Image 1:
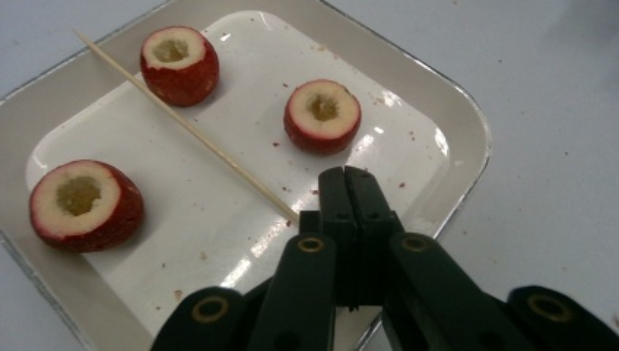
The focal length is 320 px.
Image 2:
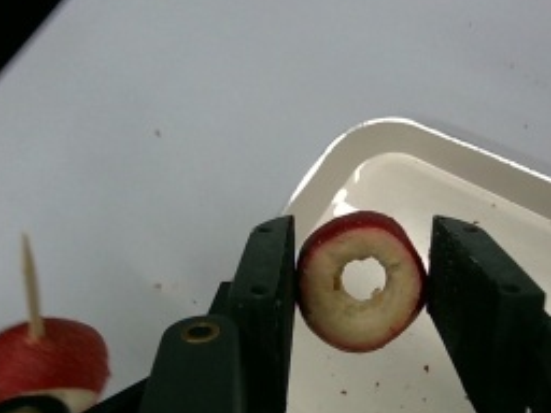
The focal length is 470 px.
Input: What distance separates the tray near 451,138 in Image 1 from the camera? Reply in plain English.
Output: Looks like 0.134 metres.
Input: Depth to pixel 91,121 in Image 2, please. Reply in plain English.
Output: Looks like 0.331 metres.
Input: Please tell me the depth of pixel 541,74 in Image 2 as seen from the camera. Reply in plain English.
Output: About 0.195 metres.
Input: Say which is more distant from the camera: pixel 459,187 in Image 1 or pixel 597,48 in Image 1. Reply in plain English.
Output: Pixel 597,48 in Image 1 is further away.
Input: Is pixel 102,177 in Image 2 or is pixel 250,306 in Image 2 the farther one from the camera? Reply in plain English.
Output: Pixel 102,177 in Image 2 sits farther back.
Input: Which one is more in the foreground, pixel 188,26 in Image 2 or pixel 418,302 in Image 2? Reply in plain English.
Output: Pixel 418,302 in Image 2.
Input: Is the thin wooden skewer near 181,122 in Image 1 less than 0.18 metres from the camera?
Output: yes
